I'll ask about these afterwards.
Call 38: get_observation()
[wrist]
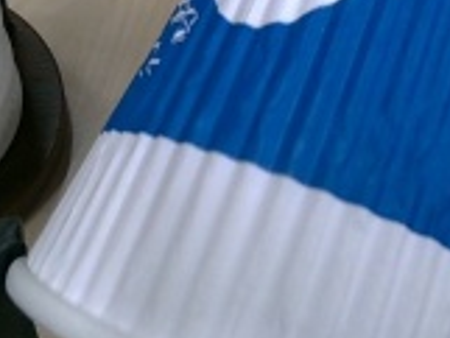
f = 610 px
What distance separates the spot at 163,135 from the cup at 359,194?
23 mm
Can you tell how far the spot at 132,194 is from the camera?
69 mm
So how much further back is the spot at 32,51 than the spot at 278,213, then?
136 mm
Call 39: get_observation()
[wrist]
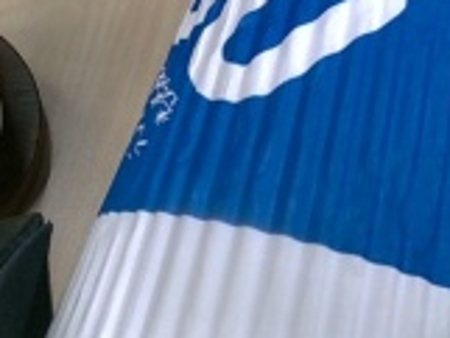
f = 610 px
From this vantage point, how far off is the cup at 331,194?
73 mm
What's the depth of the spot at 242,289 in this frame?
68 mm
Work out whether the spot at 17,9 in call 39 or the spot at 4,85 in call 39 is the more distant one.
the spot at 17,9 in call 39
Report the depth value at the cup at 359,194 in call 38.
64 mm
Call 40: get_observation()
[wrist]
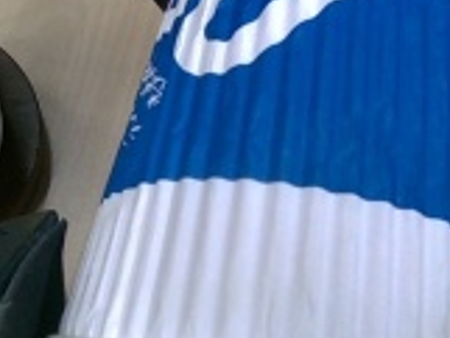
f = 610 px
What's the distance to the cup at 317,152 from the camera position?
69 mm
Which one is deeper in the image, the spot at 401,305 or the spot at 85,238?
the spot at 85,238
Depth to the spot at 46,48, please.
236 mm
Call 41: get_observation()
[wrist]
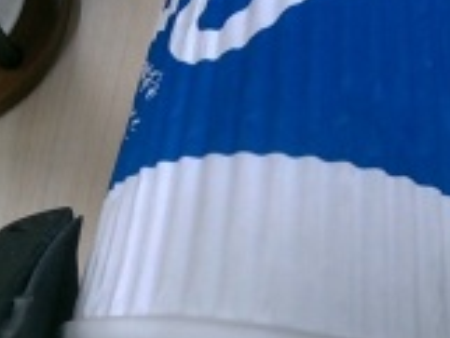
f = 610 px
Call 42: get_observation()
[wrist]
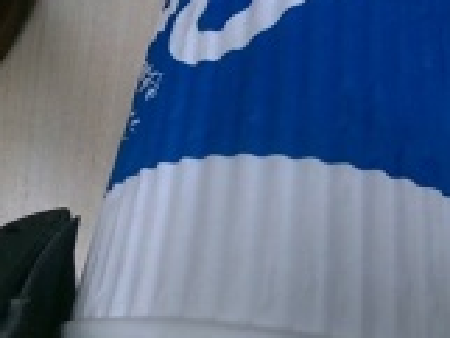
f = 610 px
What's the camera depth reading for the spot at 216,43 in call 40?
80 mm
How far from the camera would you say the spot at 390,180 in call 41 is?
64 mm
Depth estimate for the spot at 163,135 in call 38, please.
70 mm
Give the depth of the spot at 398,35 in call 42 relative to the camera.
71 mm
